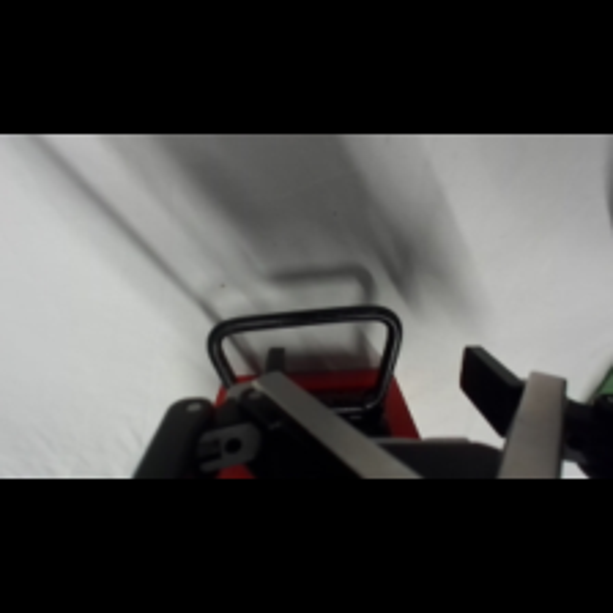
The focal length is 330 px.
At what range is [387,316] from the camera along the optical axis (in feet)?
0.55

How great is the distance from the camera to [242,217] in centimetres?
17.5

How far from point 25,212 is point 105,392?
126 millimetres

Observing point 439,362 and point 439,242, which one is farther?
point 439,362

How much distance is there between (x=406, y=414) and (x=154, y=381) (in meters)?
0.17

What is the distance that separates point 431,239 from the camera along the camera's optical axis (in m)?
0.18

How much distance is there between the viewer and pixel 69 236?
177 mm

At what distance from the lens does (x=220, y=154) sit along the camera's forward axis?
0.525 feet

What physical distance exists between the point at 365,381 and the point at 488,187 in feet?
0.43

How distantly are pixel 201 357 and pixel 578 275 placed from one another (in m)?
0.24

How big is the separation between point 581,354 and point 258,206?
241mm

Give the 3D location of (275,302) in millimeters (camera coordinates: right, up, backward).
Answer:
(-20, 5, -201)

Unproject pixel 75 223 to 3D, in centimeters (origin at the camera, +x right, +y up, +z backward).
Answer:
(-12.2, 4.6, -17.4)

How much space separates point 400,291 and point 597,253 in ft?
0.38

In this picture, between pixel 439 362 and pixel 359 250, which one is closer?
pixel 359 250

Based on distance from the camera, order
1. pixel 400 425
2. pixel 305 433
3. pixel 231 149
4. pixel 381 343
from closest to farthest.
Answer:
pixel 305 433
pixel 231 149
pixel 400 425
pixel 381 343

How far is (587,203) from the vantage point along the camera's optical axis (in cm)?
17.9

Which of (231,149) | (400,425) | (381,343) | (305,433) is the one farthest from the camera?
(381,343)

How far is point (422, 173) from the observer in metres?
0.17

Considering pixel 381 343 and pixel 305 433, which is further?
pixel 381 343

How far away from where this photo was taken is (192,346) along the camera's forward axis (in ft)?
0.71

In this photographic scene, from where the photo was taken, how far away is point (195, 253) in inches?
7.25

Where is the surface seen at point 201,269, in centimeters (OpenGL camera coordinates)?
(-6.1, 2.4, -18.9)
